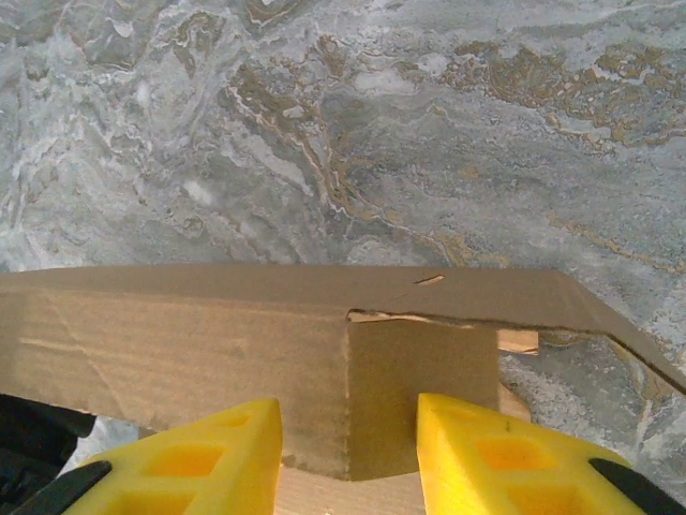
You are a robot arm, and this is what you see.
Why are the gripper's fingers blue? The gripper's fingers are yellow, not blue.
Where along the depth axis is the paper box seen at (348, 386), counting from the camera? Roughly is fine. 92 mm, roughly.
Please give distance of the paper box seen at (348, 386) from the spot at pixel (270, 320). Roughly is fine. 25 mm
Camera distance of the spot at pixel (163, 155)? Roughly is fine. 332 mm.
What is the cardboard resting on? The cardboard is on a grey marble-patterned surface.
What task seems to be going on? Handling a cardboard box
